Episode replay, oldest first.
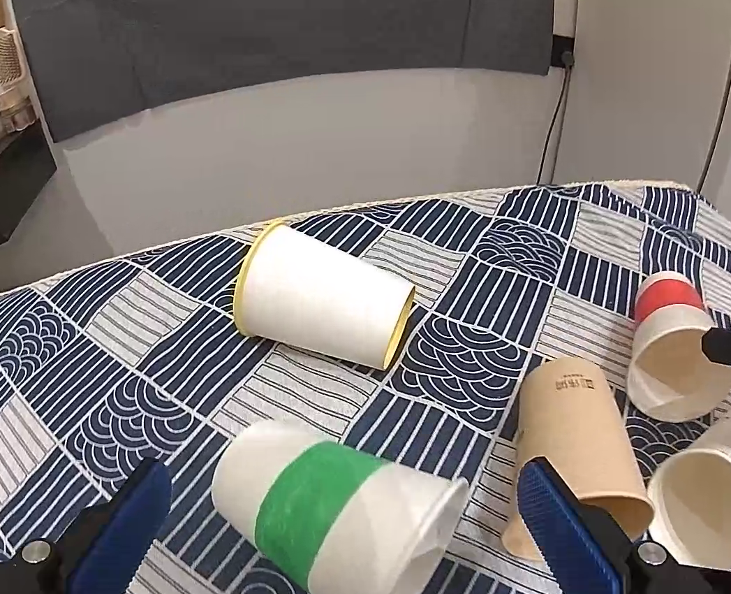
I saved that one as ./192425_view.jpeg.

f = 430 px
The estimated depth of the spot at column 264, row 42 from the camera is 28.7 in.
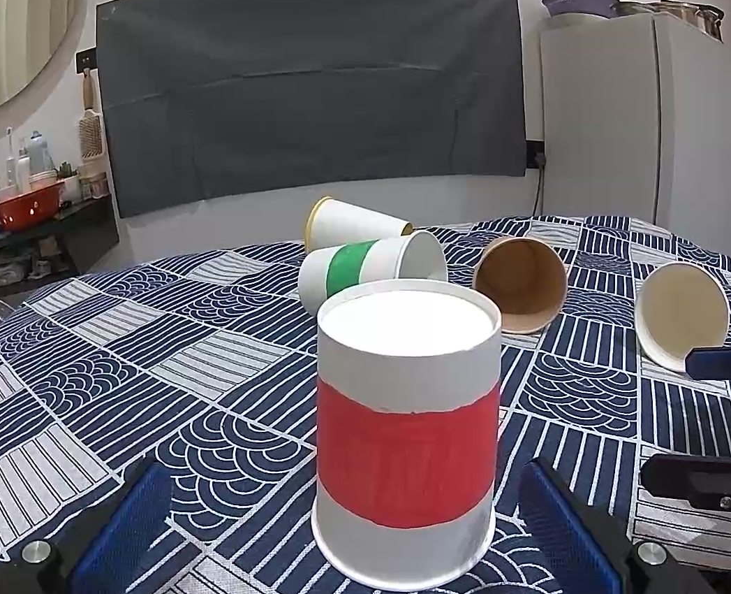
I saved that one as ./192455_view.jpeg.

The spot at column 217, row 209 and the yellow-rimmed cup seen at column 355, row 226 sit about 30.1 in from each other.
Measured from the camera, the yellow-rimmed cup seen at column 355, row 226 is 15.9 in away.
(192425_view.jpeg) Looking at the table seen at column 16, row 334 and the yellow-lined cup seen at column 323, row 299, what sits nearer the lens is the yellow-lined cup.
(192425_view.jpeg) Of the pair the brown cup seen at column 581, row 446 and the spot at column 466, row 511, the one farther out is the spot at column 466, row 511.
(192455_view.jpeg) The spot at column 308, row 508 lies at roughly 6.3 in from the camera.
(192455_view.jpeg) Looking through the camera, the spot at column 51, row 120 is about 33.0 in away.
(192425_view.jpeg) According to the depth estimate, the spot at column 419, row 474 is 5.7 in from the camera.
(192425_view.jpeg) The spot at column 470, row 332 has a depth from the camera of 11.1 in.
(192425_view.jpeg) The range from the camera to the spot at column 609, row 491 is 5.1 in.
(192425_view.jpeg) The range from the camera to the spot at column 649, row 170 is 30.1 in.
